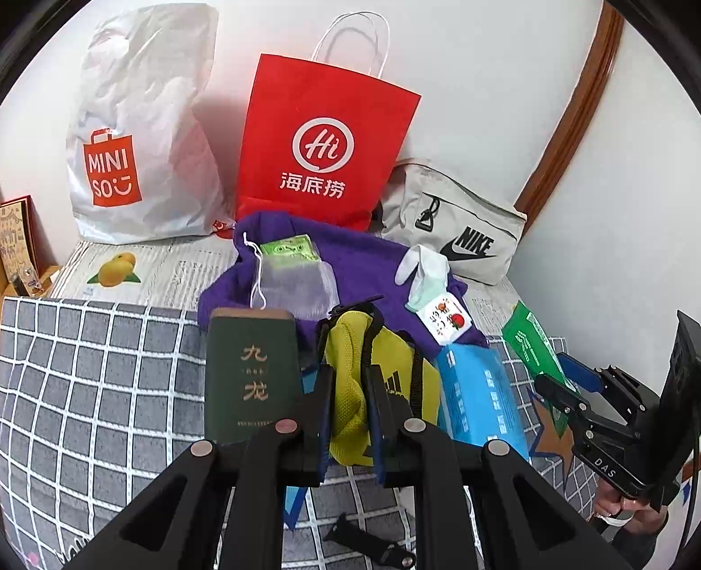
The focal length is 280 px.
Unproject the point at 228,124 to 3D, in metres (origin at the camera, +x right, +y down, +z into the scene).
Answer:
(-0.205, -0.277, 0.377)

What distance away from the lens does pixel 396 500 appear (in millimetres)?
198

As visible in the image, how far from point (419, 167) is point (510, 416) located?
40.6 centimetres

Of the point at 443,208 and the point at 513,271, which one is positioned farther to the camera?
the point at 513,271

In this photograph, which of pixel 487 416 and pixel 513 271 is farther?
pixel 513 271

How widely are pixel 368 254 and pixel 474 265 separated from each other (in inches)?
8.70

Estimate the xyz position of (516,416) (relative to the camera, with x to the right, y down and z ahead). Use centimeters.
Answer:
(18.9, 14.5, 24.4)

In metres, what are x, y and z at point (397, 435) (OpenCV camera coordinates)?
(0.014, 0.045, 0.073)

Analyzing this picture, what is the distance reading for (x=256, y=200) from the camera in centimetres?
39.8

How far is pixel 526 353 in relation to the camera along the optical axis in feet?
0.604

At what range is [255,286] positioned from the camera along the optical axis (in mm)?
314

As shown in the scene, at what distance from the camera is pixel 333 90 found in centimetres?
29.5

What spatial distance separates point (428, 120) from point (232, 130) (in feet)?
1.220

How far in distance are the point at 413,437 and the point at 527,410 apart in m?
0.396

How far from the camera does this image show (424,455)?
0.204ft

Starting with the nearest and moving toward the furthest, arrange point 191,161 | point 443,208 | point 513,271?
point 191,161 → point 443,208 → point 513,271

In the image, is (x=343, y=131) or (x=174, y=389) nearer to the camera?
(x=174, y=389)

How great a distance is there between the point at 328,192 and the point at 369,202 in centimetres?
7.0

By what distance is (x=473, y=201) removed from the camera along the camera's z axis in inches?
18.43

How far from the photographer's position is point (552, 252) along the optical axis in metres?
0.605

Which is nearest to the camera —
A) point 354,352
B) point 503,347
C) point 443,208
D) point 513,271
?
point 354,352

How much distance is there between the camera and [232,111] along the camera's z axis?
1.198ft

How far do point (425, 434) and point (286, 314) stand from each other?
195 millimetres
